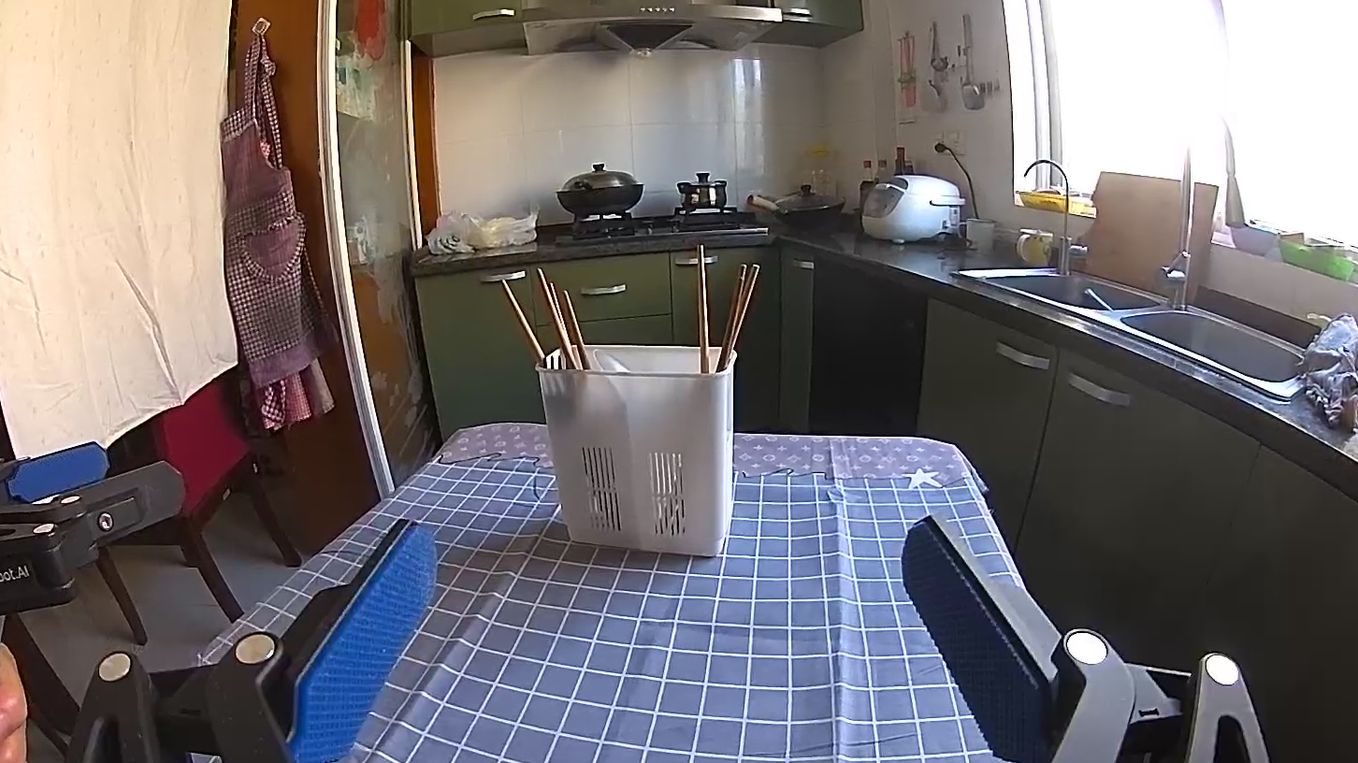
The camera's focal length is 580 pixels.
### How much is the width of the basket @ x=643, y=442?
14 centimetres.

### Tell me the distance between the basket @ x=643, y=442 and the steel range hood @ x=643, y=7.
188 centimetres.

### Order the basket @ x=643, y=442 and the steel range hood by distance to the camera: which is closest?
The basket.

